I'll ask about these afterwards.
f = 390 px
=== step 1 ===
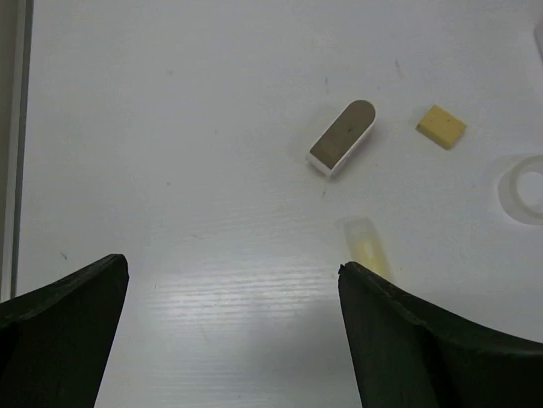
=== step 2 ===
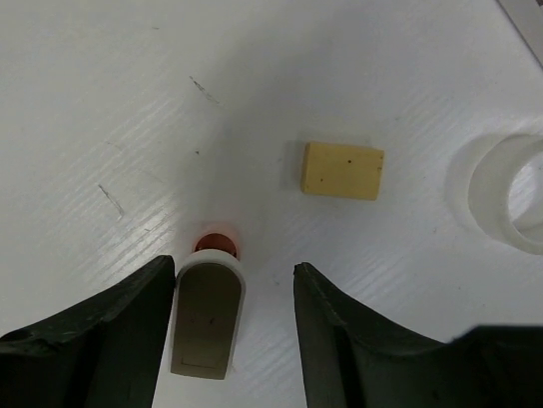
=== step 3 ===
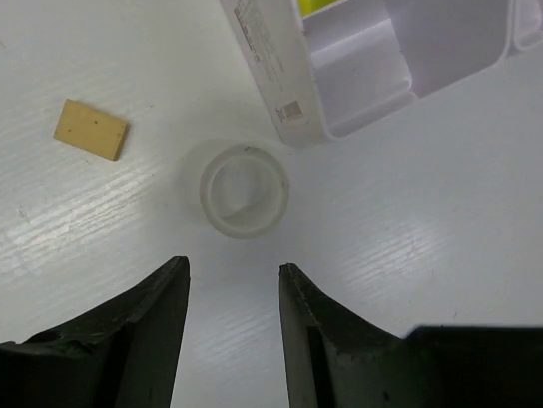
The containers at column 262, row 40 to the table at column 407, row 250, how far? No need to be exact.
6 in
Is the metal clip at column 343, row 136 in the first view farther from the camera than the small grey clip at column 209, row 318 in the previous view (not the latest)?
yes
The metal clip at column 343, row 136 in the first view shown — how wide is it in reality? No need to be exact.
1 in
